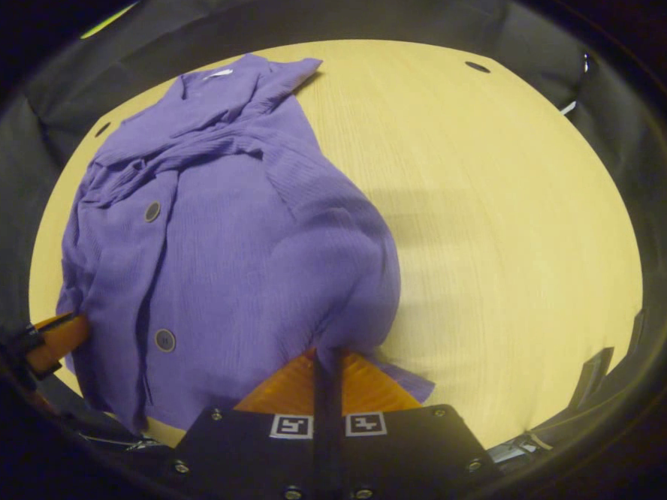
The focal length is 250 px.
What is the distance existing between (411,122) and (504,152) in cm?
11.1

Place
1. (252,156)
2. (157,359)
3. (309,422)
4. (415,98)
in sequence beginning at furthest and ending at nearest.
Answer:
1. (415,98)
2. (252,156)
3. (157,359)
4. (309,422)

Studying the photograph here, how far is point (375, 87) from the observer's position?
242 millimetres

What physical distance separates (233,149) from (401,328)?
22.4 centimetres

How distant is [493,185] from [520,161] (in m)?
0.074

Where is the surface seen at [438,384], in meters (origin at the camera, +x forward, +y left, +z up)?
(0.132, -0.074, -0.106)

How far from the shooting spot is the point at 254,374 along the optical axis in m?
0.136

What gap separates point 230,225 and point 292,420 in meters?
0.159

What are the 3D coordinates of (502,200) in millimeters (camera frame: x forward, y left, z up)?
(177, -155, 51)

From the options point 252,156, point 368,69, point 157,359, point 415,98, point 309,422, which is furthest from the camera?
point 368,69

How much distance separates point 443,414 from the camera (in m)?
0.063

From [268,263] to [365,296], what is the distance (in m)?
0.071

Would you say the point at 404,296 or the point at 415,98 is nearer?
the point at 404,296

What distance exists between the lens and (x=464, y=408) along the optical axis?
0.399 feet

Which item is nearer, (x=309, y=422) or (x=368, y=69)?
(x=309, y=422)

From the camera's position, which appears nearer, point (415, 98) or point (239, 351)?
point (239, 351)

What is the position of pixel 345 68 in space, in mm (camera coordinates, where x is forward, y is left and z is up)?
(267, -21, 311)

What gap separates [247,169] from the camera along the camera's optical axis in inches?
7.62

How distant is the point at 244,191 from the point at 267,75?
0.718ft

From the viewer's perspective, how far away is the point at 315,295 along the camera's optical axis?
143 mm

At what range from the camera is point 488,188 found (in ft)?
0.595

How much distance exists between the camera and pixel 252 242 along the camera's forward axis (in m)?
0.171

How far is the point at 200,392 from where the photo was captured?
5.17 inches
